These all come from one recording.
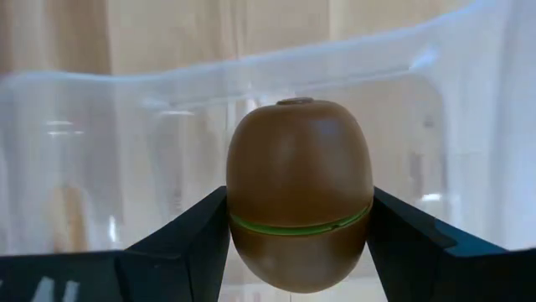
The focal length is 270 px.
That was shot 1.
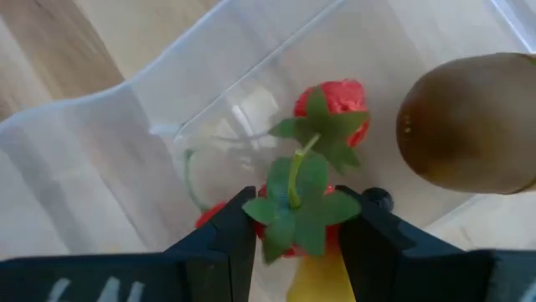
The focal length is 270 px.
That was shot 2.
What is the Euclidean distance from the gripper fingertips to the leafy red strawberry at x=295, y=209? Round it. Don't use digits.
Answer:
One inch.
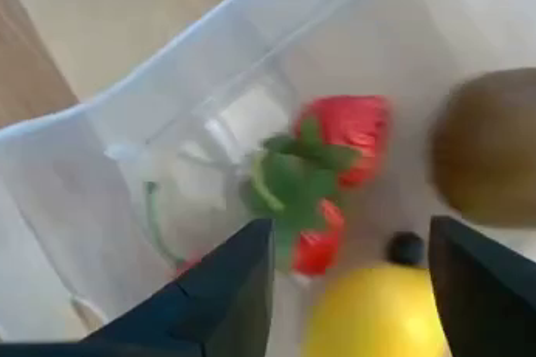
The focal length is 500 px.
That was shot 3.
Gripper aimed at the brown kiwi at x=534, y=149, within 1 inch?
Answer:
No.
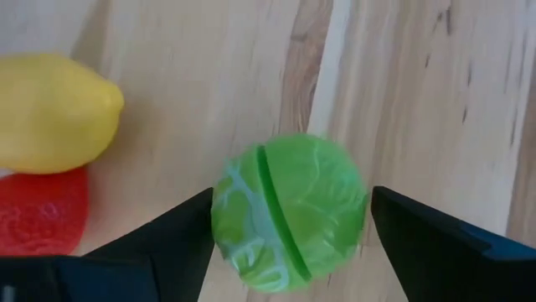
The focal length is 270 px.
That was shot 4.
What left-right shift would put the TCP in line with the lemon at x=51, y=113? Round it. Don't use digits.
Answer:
Left by three inches.
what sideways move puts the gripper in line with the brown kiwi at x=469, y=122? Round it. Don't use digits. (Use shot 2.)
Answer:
Right by two inches.
